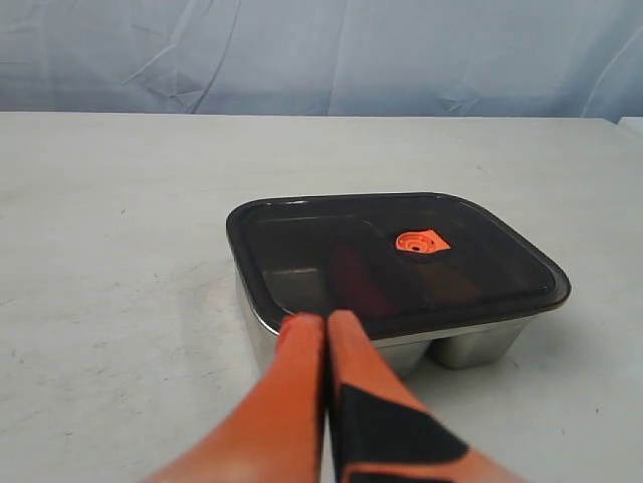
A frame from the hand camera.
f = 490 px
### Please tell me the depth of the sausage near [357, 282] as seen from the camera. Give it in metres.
0.308 m.

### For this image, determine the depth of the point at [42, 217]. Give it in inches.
16.7 in.

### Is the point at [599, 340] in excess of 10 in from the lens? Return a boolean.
True

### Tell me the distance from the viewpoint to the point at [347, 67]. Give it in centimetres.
74.2 cm.

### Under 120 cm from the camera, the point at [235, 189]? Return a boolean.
True

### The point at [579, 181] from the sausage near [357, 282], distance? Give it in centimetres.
50.1 cm.

